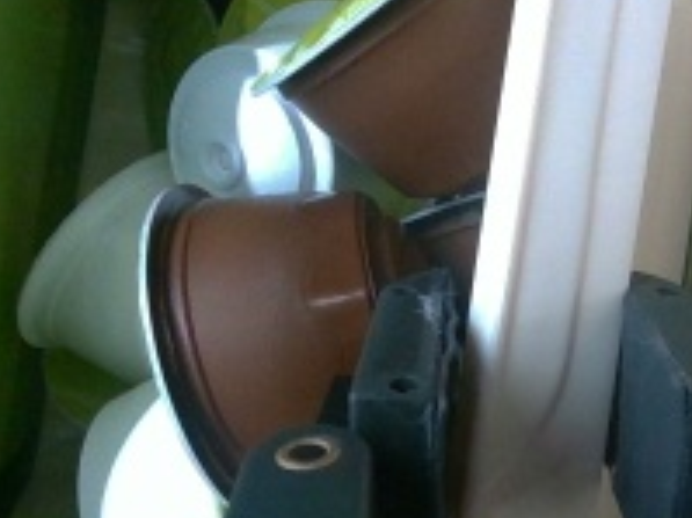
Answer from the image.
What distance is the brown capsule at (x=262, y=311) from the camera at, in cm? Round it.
9 cm

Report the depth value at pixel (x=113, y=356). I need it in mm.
149 mm

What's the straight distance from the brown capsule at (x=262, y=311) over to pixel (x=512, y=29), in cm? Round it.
4 cm

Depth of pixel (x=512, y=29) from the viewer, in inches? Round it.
3 in

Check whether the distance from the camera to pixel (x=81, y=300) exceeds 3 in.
yes

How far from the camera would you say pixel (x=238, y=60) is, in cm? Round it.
12 cm

